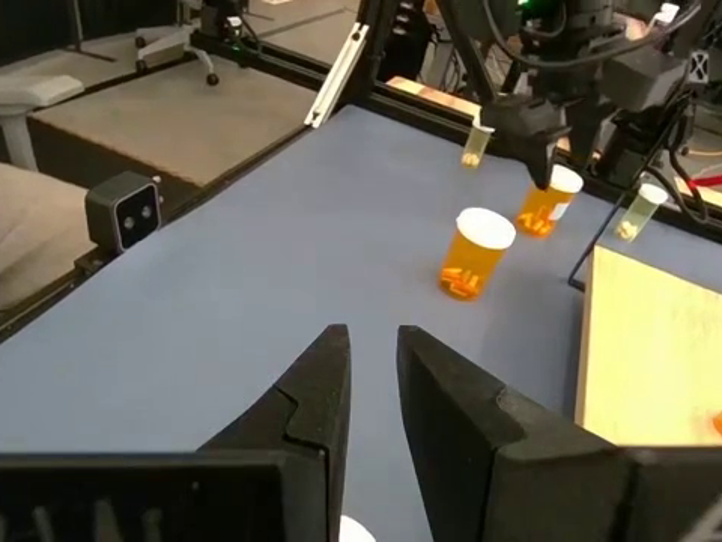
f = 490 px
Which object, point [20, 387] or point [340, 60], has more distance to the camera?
Point [340, 60] sits farther back.
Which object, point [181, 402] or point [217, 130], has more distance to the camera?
Point [217, 130] sits farther back.
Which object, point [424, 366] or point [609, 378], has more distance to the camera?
Point [609, 378] sits farther back.
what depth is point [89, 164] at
188.6cm from the camera.
